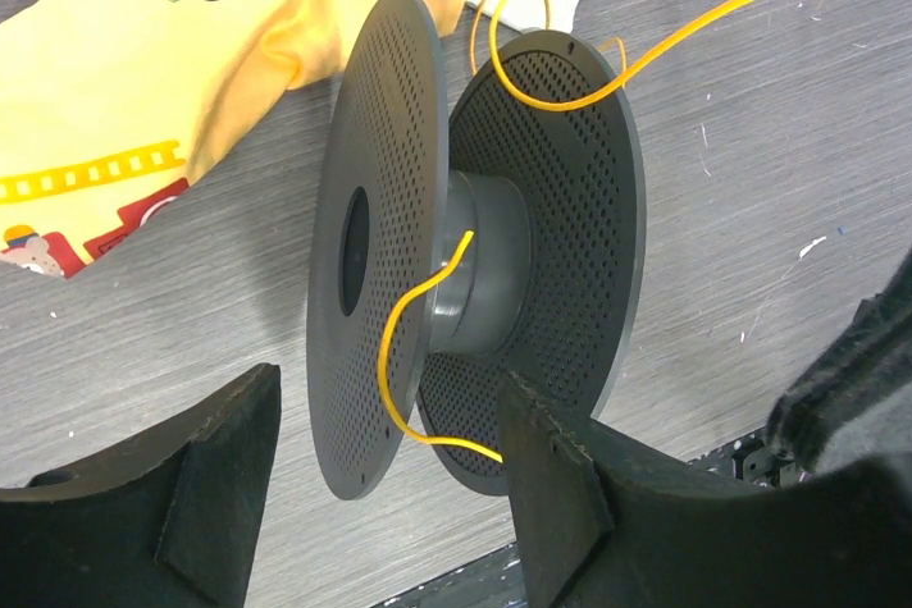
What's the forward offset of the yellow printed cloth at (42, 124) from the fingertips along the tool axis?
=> 14.8 cm
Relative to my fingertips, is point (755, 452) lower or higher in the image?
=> lower
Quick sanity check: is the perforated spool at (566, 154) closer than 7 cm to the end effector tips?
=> nope
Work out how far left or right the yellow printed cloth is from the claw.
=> left: 16.2 cm
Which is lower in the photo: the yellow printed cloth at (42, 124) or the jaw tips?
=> the jaw tips
